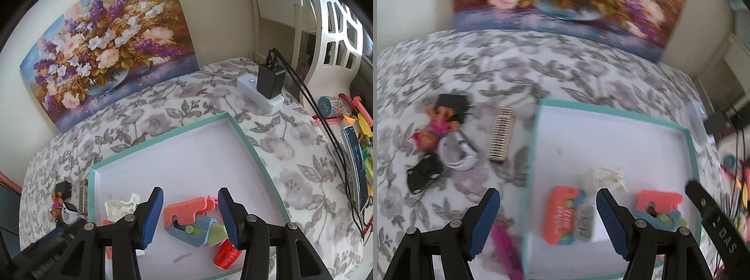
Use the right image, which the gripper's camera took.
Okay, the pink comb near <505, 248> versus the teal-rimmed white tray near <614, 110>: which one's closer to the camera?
pink comb
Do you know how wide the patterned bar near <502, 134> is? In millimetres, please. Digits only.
26
